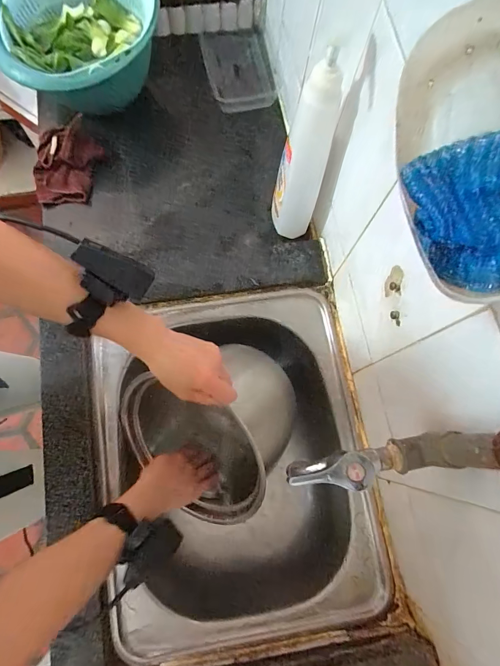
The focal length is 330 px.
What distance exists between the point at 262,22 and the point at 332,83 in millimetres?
450

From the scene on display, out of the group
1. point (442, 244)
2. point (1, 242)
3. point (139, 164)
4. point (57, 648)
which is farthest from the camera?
point (139, 164)

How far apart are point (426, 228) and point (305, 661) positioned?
1.578ft

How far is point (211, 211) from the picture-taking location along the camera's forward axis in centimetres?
60.0

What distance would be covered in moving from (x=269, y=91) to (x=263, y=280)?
1.200ft

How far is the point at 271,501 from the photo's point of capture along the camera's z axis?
1.970 ft

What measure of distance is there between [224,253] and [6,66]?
425mm

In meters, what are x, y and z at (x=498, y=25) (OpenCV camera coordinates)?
(0.126, -0.156, 0.193)

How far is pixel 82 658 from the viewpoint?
372mm

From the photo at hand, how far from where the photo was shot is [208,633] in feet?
1.339

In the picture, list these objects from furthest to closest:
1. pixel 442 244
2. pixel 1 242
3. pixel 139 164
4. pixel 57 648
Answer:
pixel 139 164, pixel 57 648, pixel 1 242, pixel 442 244

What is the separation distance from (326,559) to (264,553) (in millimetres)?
101

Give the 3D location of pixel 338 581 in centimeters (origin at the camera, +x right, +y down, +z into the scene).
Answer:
(12.1, 34.6, 44.0)

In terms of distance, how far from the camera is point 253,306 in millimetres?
540

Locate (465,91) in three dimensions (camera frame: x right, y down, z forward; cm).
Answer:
(12.0, -13.4, 20.7)

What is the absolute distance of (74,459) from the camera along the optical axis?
0.438 m

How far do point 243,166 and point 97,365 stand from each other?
437 mm

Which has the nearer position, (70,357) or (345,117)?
(345,117)

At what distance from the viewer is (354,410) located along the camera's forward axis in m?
0.500

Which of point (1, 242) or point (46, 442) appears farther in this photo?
point (46, 442)

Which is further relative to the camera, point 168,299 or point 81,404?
point 168,299

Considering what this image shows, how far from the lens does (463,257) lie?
20.5 centimetres

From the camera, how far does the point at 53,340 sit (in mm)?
477
